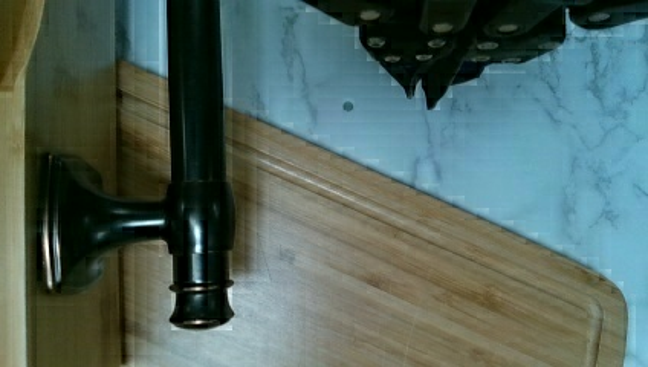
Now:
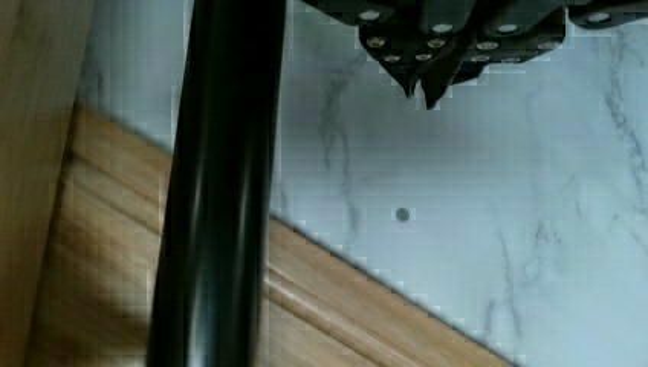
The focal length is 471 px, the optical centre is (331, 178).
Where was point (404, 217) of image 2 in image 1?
[349, 108]
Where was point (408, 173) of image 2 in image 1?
[350, 75]
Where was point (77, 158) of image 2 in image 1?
[124, 95]
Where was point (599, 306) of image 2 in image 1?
[504, 153]
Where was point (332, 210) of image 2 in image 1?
[296, 108]
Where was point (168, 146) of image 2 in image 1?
hidden
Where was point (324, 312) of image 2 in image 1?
[293, 172]
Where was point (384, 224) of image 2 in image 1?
[333, 112]
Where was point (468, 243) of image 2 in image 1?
[398, 120]
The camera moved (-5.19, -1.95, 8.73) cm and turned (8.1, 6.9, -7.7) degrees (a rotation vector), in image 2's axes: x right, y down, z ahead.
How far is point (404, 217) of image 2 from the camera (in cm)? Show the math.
In image 1: (349, 108)
Lens distortion: small
With the camera's turn undone = (349, 108) rotated by (-8.1, -6.9, 7.7) degrees = (297, 174)
Parallax in x = 297 - 404 = -107 px
Pixels from centre = 297 - 331 = -34 px
Depth = (focal length · move right - pixels from centre · move ahead) / parallax = (471 · (-5.19) - (-34) · 8.73) / (-107) = (-2444.49 - (-296.82)) / (-107) = -2147.67 / (-107) = 20.1 cm
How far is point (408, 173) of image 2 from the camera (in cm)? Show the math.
In image 1: (350, 75)
Lens distortion: small
With the camera's turn undone = (350, 75) rotated by (-8.1, -6.9, 7.7) degrees = (302, 143)
Parallax in x = 302 - 408 = -106 px
Pixels from centre = 302 - 331 = -29 px
Depth = (focal length · move right - pixels from centre · move ahead) / parallax = (471 · (-5.19) - (-29) · 8.73) / (-106) = (-2444.49 - (-253.17)) / (-106) = -2191.32 / (-106) = 20.7 cm
